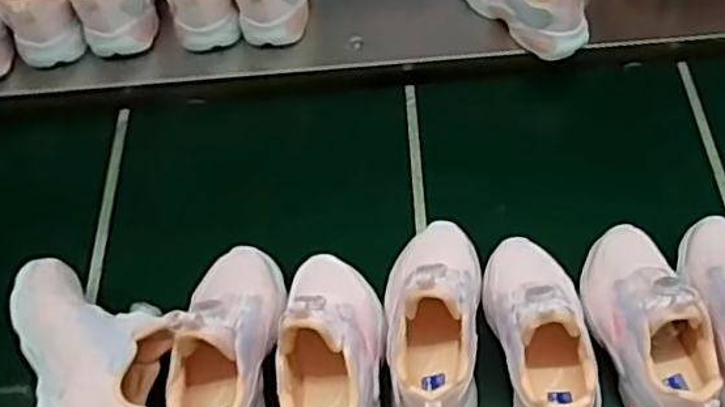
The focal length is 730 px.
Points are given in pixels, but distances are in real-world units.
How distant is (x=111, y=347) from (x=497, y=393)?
0.32m

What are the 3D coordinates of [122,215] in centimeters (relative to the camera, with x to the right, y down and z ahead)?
(-23.7, 1.4, 79.7)

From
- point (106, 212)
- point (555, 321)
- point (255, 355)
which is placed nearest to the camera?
point (555, 321)

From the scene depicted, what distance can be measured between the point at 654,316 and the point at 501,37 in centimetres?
41.0

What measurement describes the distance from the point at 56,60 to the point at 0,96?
8.4 cm

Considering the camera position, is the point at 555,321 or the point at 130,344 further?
the point at 130,344

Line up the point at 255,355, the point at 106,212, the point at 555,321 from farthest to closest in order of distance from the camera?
the point at 106,212, the point at 255,355, the point at 555,321

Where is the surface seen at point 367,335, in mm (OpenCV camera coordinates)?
(6, 113, 628)

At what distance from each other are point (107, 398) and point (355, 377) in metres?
0.19

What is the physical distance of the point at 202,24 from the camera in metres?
0.83

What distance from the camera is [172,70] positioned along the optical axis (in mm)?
887

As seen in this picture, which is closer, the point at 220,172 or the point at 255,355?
the point at 255,355

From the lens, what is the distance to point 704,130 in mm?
742

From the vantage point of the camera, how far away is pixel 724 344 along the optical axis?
0.56 m

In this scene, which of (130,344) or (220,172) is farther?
(220,172)

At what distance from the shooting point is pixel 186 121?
82.7 centimetres

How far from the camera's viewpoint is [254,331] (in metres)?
0.62

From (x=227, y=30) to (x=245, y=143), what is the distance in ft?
0.41

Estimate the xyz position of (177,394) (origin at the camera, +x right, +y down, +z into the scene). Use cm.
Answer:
(-14.2, 15.1, 60.0)

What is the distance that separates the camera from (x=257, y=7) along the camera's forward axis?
2.638ft

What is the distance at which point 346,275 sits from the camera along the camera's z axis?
2.206 ft

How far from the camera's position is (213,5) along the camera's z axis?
0.82m

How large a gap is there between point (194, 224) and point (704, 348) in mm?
531
